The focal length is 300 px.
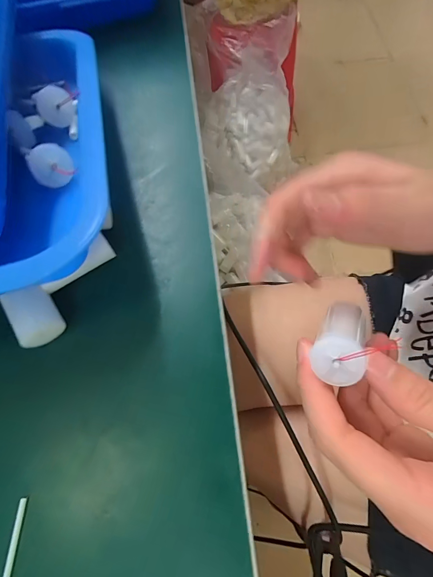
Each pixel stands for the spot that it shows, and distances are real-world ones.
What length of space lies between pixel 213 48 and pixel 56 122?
30.11 inches

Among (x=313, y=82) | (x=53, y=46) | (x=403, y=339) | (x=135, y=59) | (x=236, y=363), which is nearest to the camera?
(x=53, y=46)

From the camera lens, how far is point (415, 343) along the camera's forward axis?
0.285 meters

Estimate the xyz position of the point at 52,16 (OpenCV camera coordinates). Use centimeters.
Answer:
(-12.6, -20.9, 23.2)

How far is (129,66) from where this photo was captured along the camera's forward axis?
250 millimetres

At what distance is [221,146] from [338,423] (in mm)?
872

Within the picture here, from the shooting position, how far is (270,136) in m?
0.845

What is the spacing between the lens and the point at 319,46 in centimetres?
123.4

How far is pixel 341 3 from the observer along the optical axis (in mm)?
1336

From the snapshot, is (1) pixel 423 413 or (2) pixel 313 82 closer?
(1) pixel 423 413

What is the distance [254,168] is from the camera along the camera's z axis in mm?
871

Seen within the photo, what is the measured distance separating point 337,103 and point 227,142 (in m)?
1.112

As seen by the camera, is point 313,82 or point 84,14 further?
point 313,82

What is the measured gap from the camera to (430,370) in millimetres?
263

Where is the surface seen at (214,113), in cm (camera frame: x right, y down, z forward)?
(-0.7, -48.9, 84.3)

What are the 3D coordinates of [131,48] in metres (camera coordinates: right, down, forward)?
(-0.071, -0.200, 0.252)

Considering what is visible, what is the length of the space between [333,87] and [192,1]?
3.313 feet

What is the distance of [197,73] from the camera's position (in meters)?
0.756

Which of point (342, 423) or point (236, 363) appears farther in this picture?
point (236, 363)

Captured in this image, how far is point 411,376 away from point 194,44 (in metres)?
0.868

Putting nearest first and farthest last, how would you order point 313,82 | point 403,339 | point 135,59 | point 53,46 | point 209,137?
point 53,46
point 135,59
point 403,339
point 209,137
point 313,82

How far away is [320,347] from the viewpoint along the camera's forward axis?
0.122m

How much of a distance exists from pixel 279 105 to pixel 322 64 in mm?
808
